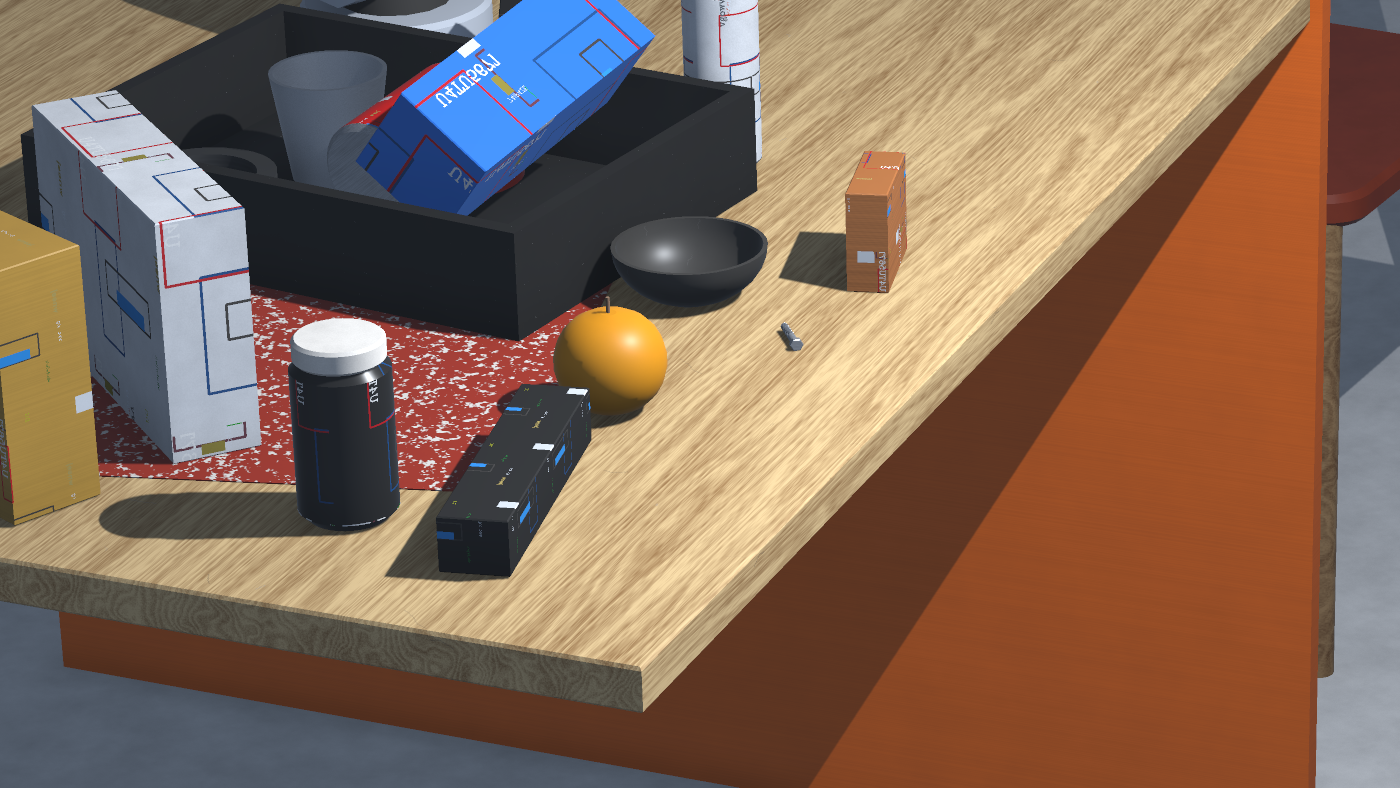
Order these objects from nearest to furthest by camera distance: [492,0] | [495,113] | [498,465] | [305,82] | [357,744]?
[498,465] < [495,113] < [305,82] < [492,0] < [357,744]

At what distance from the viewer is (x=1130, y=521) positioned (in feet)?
13.493

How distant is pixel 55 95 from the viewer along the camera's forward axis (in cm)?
373.7

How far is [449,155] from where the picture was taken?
3.312 meters

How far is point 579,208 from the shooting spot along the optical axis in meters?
3.314

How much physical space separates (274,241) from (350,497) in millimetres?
394

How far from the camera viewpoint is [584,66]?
3405 millimetres

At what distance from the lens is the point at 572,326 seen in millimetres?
3149

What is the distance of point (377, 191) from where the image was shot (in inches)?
134.38

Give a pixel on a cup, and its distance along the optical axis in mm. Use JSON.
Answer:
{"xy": [322, 104], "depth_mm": 3495}

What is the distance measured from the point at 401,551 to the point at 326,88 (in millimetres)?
656

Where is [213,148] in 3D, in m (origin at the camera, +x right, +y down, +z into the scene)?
(-0.339, -0.171, 3.545)

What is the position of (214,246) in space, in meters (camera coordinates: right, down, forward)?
(-0.294, -0.089, 3.078)

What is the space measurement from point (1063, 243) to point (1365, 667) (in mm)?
1229

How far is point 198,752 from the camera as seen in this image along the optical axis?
14.643 ft

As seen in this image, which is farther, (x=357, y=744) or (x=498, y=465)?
(x=357, y=744)

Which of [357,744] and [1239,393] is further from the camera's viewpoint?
[357,744]

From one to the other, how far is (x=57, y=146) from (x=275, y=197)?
182 mm
